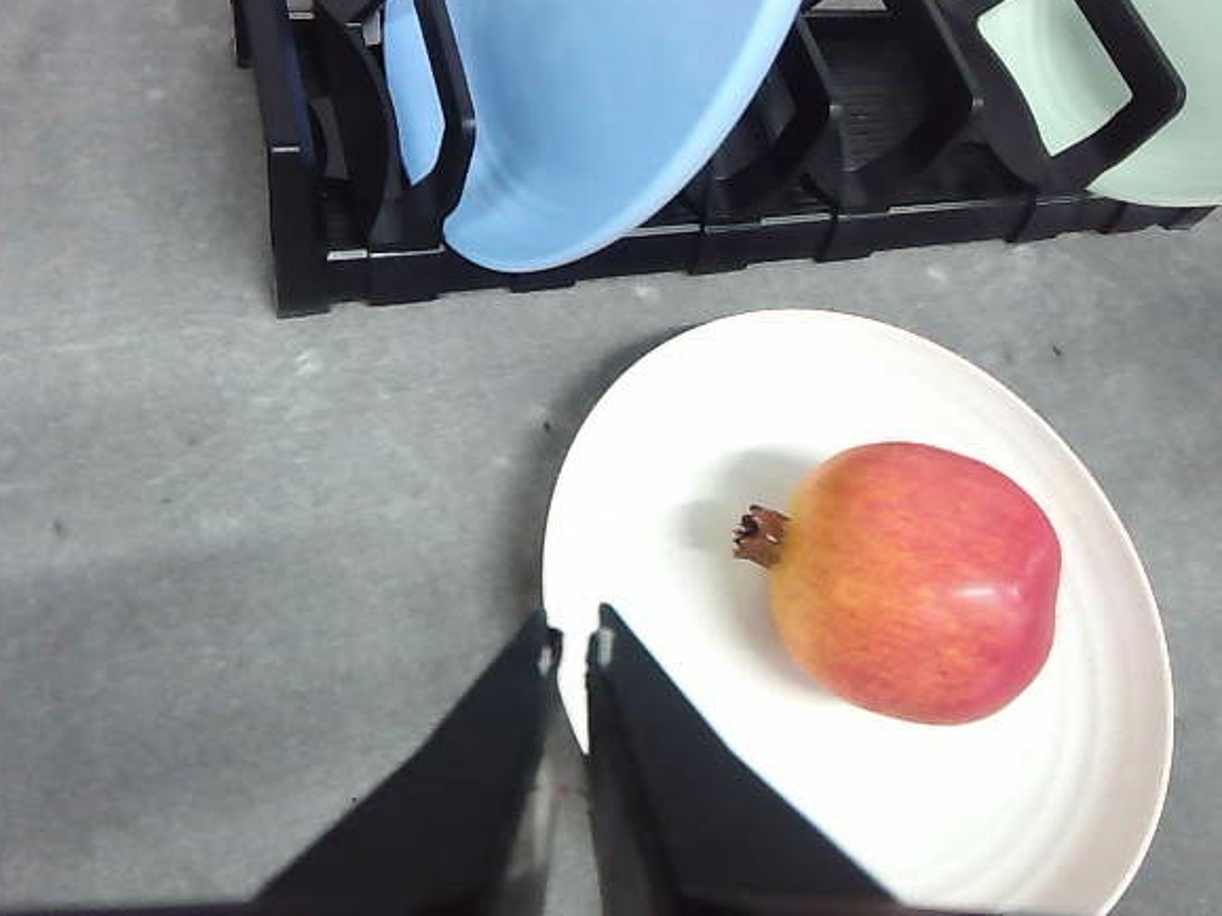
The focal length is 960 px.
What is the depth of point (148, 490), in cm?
28.0
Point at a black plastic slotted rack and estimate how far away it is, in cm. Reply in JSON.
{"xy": [887, 87], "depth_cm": 42.4}
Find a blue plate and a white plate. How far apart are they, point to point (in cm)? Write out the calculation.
Blue plate: pixel (619, 28), depth ≈ 27.4 cm
White plate: pixel (1026, 809), depth ≈ 29.3 cm
Offset across the image ≈ 26.1 cm
Depth offset = 29.3 − 27.4 = 1.9 cm
Straight-line distance = √(offset across the image² + depth offset²) = √(26.1² + 1.9²) = 26.2 cm
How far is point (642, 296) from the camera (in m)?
0.355
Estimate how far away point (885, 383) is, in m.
0.347
